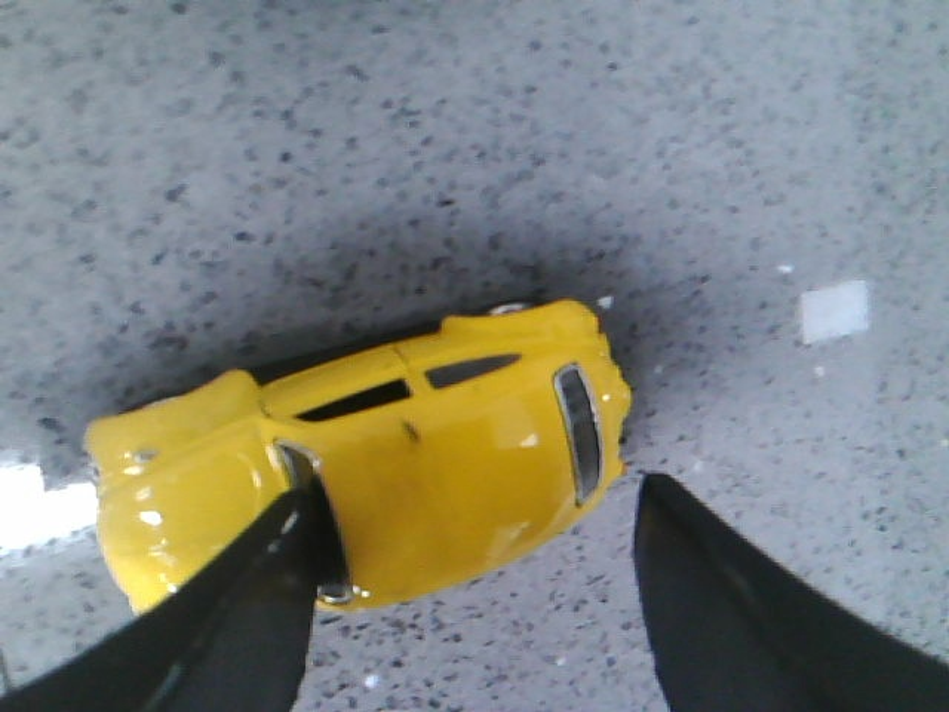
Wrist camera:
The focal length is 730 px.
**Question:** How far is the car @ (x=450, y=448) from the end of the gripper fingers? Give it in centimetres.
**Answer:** 1.6

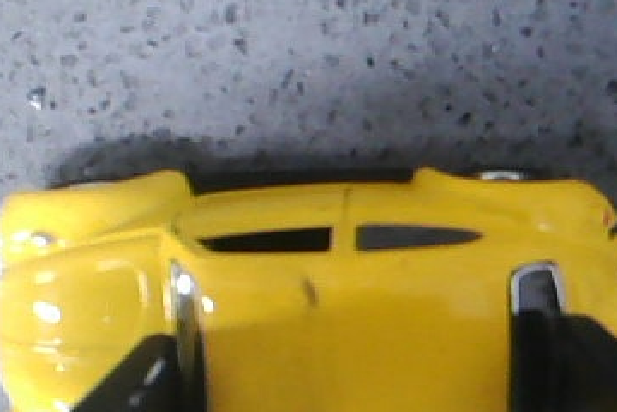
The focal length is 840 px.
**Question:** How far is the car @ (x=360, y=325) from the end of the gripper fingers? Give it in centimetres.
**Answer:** 1.0

